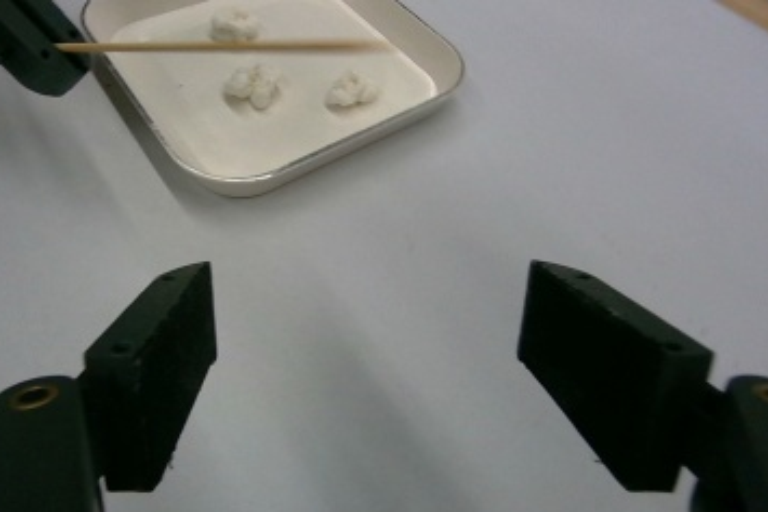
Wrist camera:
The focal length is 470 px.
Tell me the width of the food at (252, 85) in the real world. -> 2.1 cm
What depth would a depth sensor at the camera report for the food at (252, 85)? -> 21.7 cm
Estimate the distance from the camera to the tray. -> 20.8 cm
